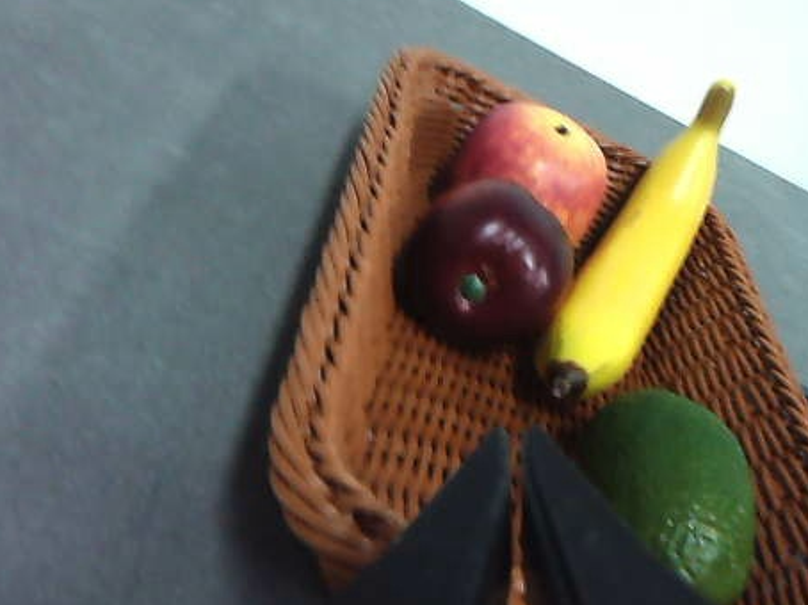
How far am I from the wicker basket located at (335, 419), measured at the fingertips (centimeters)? 8.1 cm
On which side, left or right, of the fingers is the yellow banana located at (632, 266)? Right
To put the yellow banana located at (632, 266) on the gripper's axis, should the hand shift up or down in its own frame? Down
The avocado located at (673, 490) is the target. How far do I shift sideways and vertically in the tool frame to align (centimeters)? Right: 4.6 cm, down: 7.9 cm
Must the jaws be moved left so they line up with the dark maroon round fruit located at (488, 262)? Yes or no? Yes
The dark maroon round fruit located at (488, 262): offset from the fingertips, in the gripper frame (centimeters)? Left: 1.1 cm, down: 3.2 cm, forward: 16.5 cm
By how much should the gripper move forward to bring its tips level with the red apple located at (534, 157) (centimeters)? 22.7 cm
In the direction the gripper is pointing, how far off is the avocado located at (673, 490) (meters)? 0.097 m
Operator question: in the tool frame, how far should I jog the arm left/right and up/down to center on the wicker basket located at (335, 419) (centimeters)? Left: 4.4 cm, down: 3.2 cm
